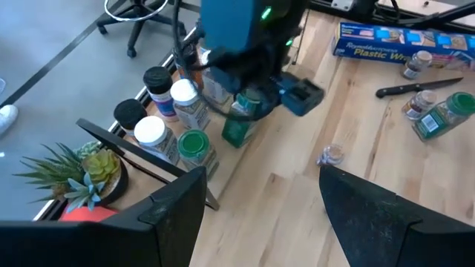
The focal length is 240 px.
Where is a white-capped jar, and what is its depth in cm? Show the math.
Position in the image: (190, 107)
Edges: (175, 112), (199, 100)
Size in pixels = √((199 - 175)² + (112 - 100)²) = 27 px
Real size ≈ 4.6 cm
Distance from the camera = focal length · real size / size in pixels = 240 · 4.6 / 27 = 40.9 cm
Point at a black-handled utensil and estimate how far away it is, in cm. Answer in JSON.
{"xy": [398, 90], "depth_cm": 54.1}
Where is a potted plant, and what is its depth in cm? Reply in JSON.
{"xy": [87, 167], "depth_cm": 40.1}
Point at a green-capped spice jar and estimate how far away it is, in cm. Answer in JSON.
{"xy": [197, 150], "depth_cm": 33.2}
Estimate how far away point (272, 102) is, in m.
0.305
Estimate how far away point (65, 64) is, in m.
1.682
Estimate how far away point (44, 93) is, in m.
1.572
